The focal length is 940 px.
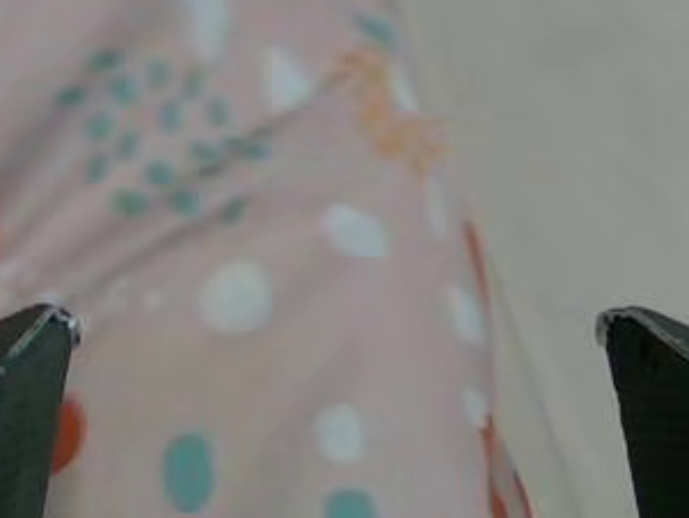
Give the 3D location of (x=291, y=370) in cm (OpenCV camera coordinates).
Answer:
(-1.0, 2.1, 18.2)

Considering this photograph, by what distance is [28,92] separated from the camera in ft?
0.618

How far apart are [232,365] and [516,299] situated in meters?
0.297

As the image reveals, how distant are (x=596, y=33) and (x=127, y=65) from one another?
0.455 m

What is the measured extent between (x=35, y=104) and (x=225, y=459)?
8.3 cm

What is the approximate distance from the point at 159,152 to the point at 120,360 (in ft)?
0.160

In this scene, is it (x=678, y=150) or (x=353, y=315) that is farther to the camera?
(x=678, y=150)

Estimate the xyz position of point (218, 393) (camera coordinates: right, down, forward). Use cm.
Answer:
(-2.4, 2.5, 17.4)

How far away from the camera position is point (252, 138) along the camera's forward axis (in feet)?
0.702

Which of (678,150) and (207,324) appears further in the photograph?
(678,150)

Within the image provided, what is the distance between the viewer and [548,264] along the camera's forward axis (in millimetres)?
476

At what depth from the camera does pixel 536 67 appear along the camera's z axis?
55.4cm

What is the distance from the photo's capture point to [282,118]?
22.2 centimetres

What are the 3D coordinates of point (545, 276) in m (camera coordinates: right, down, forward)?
(0.099, 0.008, 0.472)

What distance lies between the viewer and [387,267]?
211 millimetres

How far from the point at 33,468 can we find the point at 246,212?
0.110 meters

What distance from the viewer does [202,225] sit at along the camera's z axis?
19.4 cm

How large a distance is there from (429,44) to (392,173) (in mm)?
319

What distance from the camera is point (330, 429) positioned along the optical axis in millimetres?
177

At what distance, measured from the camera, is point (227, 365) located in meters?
0.178
